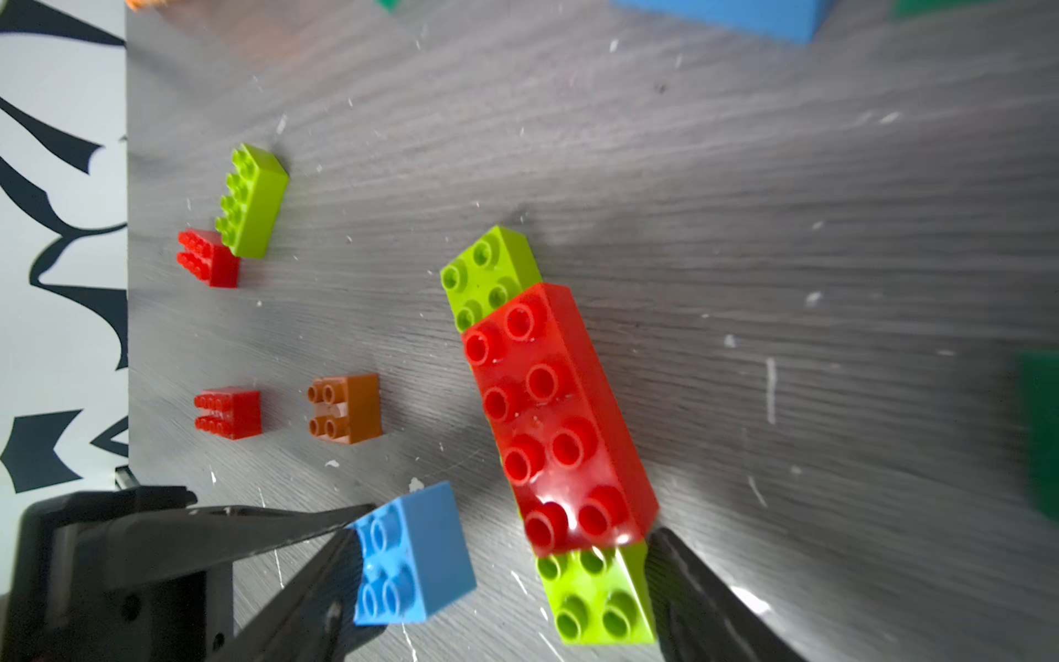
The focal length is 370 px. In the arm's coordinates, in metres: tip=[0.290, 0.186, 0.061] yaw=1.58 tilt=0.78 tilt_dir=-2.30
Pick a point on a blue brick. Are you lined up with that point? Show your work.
Blue brick: pixel (413, 555)
Where the gripper would land if it went straight down: (536, 527)
Offset right in the picture: about -0.030 m
Offset up in the picture: about -0.009 m
Picture right, in the arm's axes = (cos(yaw), sin(yaw)) = (cos(1.58), sin(1.58)) = (-0.009, 1.000)
Picture up, in the arm's axes = (-sin(yaw), cos(yaw)) = (-1.000, -0.009)
Move = offset right * picture right + offset up * picture up = -0.030 * (-0.009, 1.000) + (-0.009) * (-1.000, -0.009) = (0.009, -0.030) m
New position = tip + move = (0.290, 0.186) + (0.009, -0.030) = (0.299, 0.156) m
Length of the move = sqrt(0.009^2 + (-0.030)^2) = 0.031 m
Lined up (within 0.02 m)? 0.031 >= 0.02, so no
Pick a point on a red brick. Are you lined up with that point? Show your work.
Red brick: pixel (550, 419)
Where the gripper would land if it went straight down: (536, 527)
Offset right in the picture: about 0.002 m
Offset up in the picture: about 0.028 m
Picture right, in the arm's axes = (cos(yaw), sin(yaw)) = (cos(1.58), sin(1.58)) = (-0.009, 1.000)
Picture up, in the arm's axes = (-sin(yaw), cos(yaw)) = (-1.000, -0.009)
Move = offset right * picture right + offset up * picture up = 0.002 * (-0.009, 1.000) + 0.028 * (-1.000, -0.009) = (-0.028, 0.002) m
New position = tip + move = (0.290, 0.186) + (-0.028, 0.002) = (0.262, 0.188) m
Length of the move = sqrt((-0.028)^2 + 0.002^2) = 0.028 m
Lined up (within 0.02 m)? 0.028 >= 0.02, so no
